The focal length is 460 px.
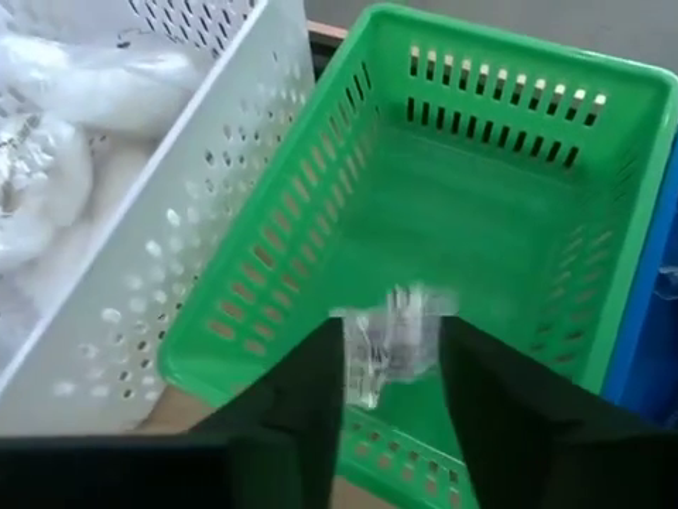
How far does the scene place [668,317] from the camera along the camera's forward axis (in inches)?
6.30

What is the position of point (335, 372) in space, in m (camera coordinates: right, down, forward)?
(-0.001, 0.021, 0.082)

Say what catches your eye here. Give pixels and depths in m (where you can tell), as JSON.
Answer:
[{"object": "clear sachet", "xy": [387, 344]}, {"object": "green basket", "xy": [514, 212], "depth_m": 0.187}]

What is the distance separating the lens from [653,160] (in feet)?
0.422

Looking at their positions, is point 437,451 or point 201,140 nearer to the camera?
point 201,140

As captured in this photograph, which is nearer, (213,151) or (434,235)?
(213,151)

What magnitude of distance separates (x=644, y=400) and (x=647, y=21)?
0.182 metres

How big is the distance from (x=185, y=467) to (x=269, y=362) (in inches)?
5.72

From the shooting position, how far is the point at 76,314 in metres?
0.116

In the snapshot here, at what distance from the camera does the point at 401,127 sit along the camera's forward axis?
206 mm

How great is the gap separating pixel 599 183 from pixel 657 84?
0.139 feet

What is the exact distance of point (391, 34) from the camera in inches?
6.70

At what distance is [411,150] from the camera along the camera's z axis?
204 millimetres

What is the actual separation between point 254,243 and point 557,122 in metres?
0.119

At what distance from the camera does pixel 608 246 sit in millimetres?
135

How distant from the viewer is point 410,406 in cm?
16.7

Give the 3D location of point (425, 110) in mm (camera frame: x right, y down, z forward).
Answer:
(37, -61, 194)

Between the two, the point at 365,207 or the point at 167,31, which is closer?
the point at 365,207
